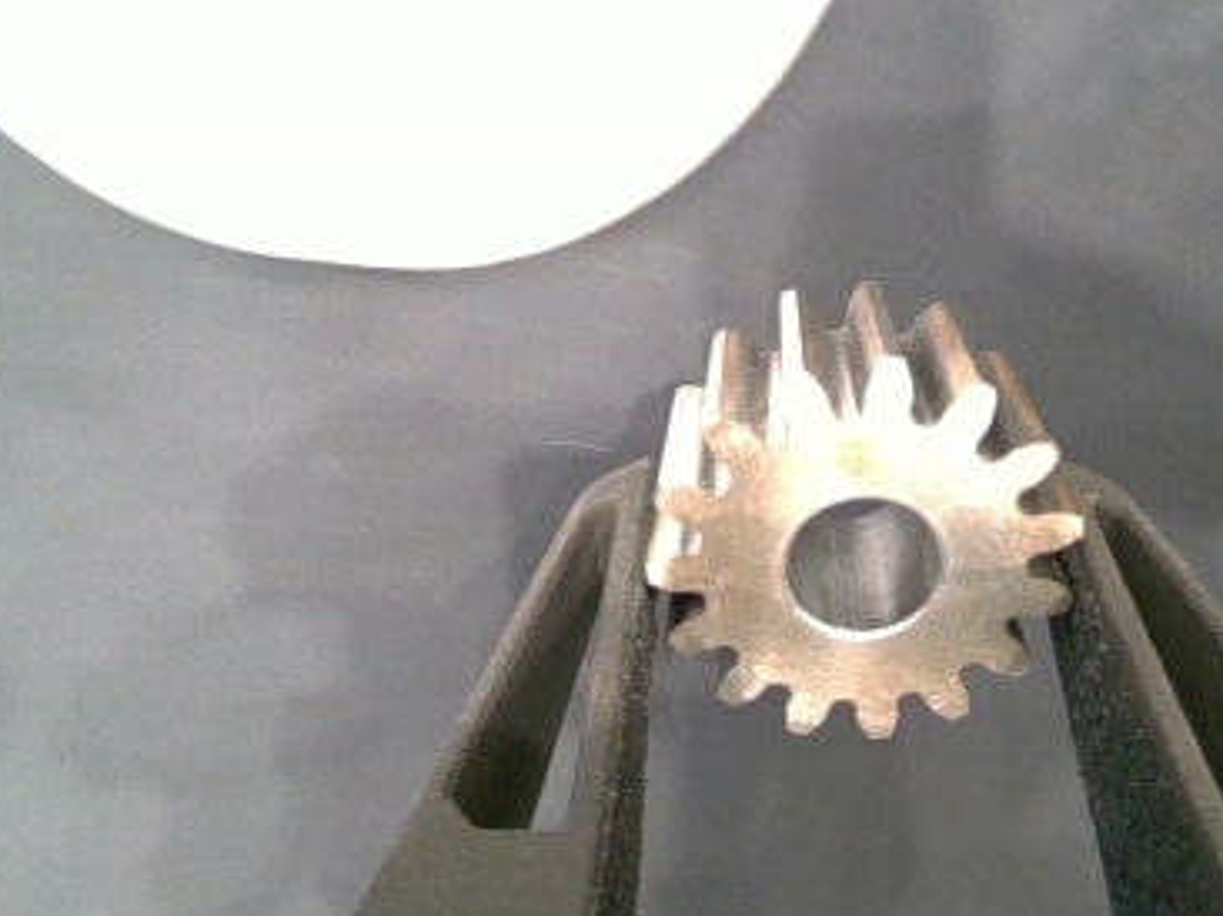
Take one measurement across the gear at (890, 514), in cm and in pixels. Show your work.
True size: about 3.9 cm
Endpoints: (661, 487), (1082, 538)
Size in pixels = sqrt((1082 - 661)^2 + (538 - 487)^2) = 424 px
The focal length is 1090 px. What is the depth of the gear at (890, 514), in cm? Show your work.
Distance from the camera = focal length * true size / size in pixels = 1090 * 3.9 / 424 = 10.0 cm
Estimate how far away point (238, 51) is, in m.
0.152
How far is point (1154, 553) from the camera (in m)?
0.098
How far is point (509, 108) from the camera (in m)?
0.151
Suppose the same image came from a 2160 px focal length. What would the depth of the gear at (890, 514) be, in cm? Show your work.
Distance from the camera = focal length * true size / size in pixels = 2160 * 3.9 / 424 = 19.9 cm
